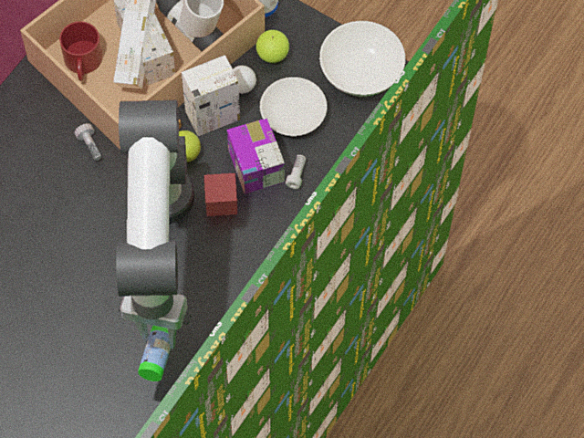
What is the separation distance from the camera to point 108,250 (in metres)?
3.408

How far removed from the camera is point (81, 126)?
348.6 centimetres

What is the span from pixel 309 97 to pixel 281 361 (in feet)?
2.018

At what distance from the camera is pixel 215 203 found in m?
3.396

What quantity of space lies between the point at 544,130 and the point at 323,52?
3.741 feet

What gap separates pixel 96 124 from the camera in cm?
352.1

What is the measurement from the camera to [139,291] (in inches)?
116.28

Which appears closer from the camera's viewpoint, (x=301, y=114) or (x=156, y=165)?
(x=156, y=165)

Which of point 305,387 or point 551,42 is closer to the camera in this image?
point 305,387

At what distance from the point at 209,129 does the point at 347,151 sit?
68.7 cm

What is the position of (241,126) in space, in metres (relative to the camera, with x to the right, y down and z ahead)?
(-0.102, -0.186, 3.433)

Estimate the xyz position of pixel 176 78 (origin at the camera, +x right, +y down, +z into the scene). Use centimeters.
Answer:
(-23.3, -28.2, 345.2)

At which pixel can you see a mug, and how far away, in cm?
(81,47), 360.3 cm

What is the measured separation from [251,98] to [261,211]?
0.861 feet

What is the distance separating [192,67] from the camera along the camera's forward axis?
347.0cm

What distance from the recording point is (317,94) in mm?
3541

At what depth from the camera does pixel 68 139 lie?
3517 millimetres

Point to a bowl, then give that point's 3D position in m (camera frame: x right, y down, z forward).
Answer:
(362, 57), at (0.149, -0.338, 3.600)

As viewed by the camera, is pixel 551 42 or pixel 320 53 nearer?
pixel 320 53
